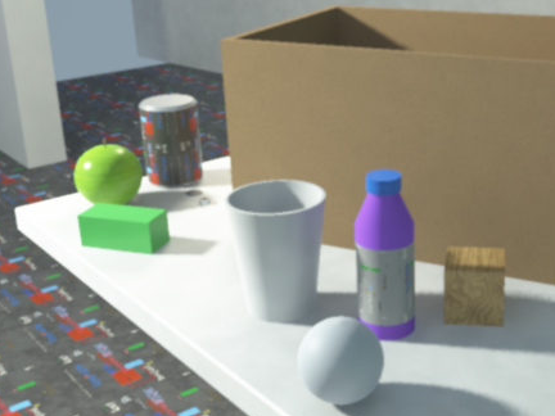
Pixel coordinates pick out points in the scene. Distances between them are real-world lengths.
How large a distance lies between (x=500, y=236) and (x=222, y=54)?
355 millimetres

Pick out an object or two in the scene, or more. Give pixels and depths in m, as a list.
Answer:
- cup (278, 245): 0.802 m
- can (171, 140): 1.183 m

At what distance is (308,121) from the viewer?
958 millimetres

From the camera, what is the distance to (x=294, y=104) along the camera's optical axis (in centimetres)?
96.1

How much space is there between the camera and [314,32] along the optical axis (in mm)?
1132

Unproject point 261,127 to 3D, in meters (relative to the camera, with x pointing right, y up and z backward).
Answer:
(-0.017, 0.088, -0.993)

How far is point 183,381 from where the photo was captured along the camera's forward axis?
2260mm

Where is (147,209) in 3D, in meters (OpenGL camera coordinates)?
(-0.144, -0.002, -1.030)

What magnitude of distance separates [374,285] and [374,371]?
11.3 centimetres

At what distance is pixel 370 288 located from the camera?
78.1 centimetres

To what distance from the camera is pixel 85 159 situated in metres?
1.13

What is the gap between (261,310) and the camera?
0.84 metres

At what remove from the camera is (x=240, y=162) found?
3.360 ft

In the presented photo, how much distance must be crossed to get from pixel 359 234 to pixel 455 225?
0.17 meters
